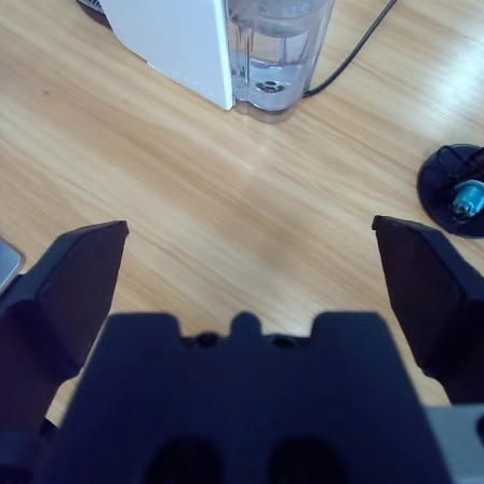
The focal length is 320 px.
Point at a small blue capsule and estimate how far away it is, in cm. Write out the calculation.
Location: (470, 197)
Edge pixels: (460, 182), (480, 212)
Size in pixels = sqrt((480 - 460)^2 + (212 - 182)^2) = 36 px
Physical size ≈ 3.5 cm
Distance = focal length * physical size / size in pixels = 320 * 3.5 / 36 = 31.1 cm
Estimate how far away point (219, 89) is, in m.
0.352
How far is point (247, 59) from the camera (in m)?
0.300
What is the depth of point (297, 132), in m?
0.381
